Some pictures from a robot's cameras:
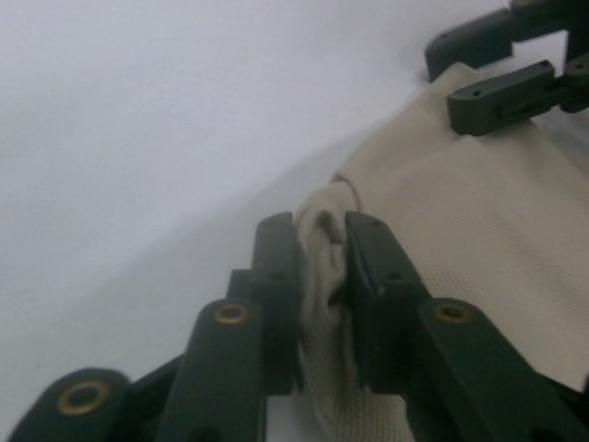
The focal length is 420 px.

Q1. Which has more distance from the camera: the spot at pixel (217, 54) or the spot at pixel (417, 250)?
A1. It's the spot at pixel (217, 54).

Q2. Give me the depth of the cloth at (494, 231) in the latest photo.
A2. Approximately 160mm.

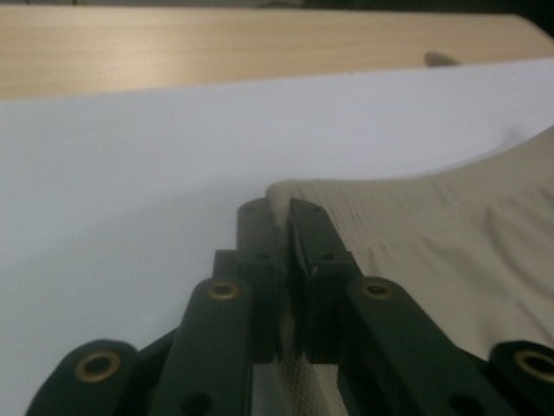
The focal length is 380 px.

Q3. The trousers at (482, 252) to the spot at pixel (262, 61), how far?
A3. I get 176mm.

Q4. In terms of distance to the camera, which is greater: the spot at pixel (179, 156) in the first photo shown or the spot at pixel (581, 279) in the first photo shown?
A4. Farther: the spot at pixel (581, 279) in the first photo shown

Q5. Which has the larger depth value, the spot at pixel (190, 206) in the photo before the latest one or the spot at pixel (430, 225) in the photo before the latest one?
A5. The spot at pixel (430, 225) in the photo before the latest one is the farther one.

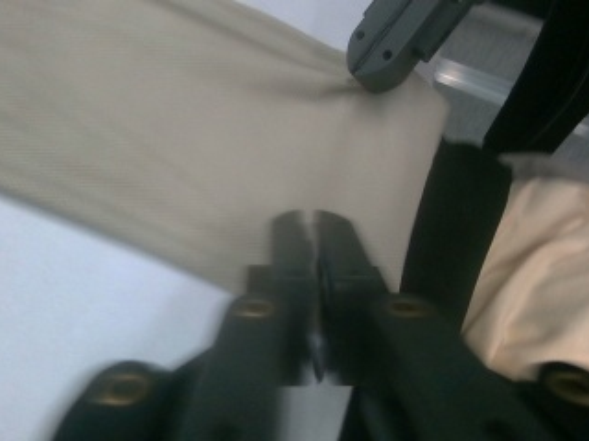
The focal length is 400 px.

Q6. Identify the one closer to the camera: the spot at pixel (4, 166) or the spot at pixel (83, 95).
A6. The spot at pixel (4, 166) is closer.

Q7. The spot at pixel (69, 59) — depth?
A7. 146mm.

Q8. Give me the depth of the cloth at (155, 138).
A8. 138mm or so.

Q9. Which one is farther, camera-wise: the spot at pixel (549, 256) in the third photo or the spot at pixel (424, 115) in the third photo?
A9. Looks like the spot at pixel (549, 256) in the third photo.

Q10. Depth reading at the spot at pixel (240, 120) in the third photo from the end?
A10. Around 155mm.

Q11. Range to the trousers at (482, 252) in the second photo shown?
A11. Maybe 183mm.

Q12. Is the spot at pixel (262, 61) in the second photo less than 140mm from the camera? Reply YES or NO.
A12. NO

